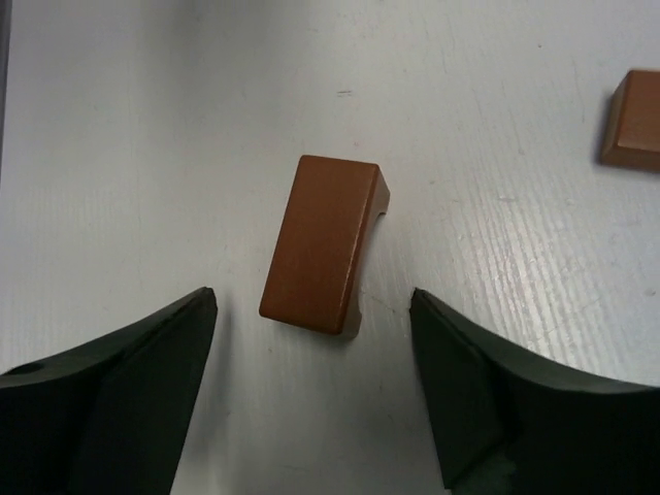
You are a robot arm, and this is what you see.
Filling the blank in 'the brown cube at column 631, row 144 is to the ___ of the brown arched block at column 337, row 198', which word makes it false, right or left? left
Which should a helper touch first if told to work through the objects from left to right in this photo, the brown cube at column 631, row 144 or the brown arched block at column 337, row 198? the brown arched block
